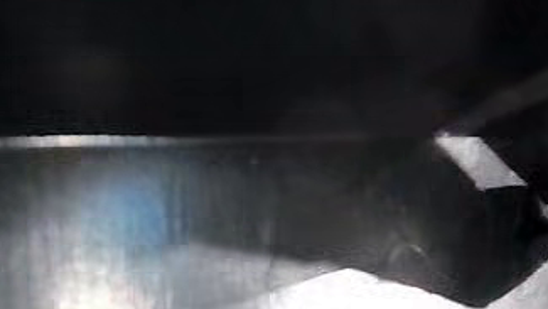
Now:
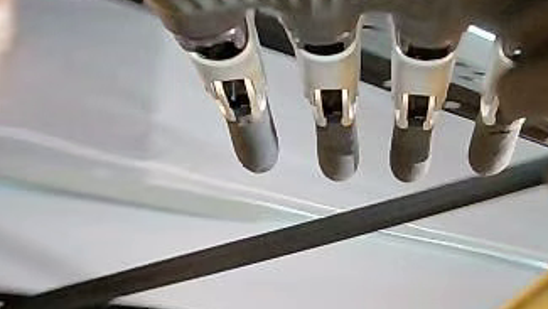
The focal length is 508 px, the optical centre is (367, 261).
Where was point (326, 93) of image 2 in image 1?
moved
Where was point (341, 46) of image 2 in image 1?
moved
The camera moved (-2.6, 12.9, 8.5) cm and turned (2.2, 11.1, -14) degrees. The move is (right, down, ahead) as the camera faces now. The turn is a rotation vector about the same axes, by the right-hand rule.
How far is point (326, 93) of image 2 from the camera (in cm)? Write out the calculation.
In image 1: it moved, so can't triangulate
Estimated depth ~ 14.9 cm
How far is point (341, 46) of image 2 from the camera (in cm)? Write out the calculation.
In image 1: it moved, so can't triangulate
Estimated depth ~ 12.3 cm
